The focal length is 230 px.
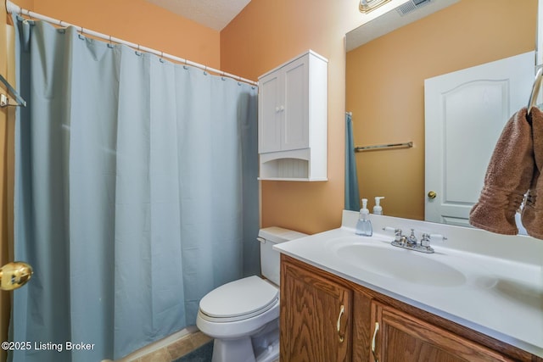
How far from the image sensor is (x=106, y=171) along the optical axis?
4.17 ft

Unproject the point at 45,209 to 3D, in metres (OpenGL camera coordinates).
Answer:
(-1.13, -0.14, -1.13)

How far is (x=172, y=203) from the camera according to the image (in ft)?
4.67

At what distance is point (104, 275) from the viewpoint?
1271mm

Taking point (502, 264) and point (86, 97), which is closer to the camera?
point (502, 264)

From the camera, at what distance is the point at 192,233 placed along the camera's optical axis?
152cm

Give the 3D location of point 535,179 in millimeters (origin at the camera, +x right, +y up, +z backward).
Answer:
(656, 4, -559)

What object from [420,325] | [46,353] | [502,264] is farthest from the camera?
[46,353]

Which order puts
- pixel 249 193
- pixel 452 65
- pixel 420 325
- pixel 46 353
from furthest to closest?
pixel 249 193
pixel 46 353
pixel 452 65
pixel 420 325

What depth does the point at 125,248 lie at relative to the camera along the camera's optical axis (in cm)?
127

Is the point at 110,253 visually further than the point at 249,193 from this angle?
No

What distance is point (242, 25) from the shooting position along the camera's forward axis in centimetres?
201

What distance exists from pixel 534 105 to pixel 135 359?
83.8 inches

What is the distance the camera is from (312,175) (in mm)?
1288

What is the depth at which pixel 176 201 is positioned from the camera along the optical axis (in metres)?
1.43

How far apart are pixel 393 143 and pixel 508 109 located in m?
0.42

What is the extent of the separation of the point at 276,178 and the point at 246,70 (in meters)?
1.10

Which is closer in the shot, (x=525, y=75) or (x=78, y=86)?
(x=525, y=75)

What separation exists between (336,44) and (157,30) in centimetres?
159

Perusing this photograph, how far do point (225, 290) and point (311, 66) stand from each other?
1391mm

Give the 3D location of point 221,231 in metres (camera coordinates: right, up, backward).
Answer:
(-0.37, -0.37, -1.68)

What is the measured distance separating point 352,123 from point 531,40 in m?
0.70

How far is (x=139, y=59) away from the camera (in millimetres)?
1322
